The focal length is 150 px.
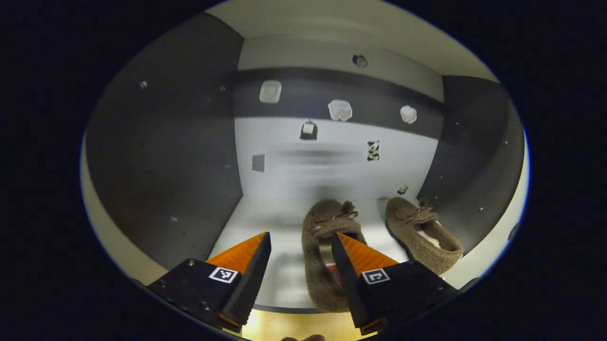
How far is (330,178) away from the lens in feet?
1.07

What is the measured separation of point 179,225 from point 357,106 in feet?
1.14

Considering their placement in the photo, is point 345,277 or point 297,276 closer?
point 345,277

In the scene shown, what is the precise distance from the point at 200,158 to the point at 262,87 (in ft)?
0.58

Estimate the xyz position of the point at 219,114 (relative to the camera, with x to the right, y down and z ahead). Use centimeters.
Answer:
(-13.4, -10.5, 19.9)

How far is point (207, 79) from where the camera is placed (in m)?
0.14

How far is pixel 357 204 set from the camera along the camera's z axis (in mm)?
341

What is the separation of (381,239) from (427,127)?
320 millimetres

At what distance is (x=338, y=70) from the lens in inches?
8.37

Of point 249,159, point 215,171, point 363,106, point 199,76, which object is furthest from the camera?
point 249,159

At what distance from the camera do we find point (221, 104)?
0.20 meters

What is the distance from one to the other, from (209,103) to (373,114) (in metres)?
0.29

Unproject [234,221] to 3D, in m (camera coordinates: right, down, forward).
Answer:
(-0.133, 0.108, 0.258)

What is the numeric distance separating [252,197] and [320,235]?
21.7 cm

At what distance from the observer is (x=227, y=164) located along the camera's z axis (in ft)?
0.83

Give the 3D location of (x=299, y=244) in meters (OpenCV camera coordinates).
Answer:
(-0.007, 0.136, 0.227)

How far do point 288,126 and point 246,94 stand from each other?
108 mm

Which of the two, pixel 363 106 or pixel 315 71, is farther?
pixel 363 106

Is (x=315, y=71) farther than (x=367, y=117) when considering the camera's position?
No

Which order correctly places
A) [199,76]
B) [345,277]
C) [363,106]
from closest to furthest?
[345,277] < [199,76] < [363,106]

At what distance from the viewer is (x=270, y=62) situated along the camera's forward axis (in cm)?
19.9

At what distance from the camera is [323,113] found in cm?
25.8

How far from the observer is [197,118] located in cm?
14.7
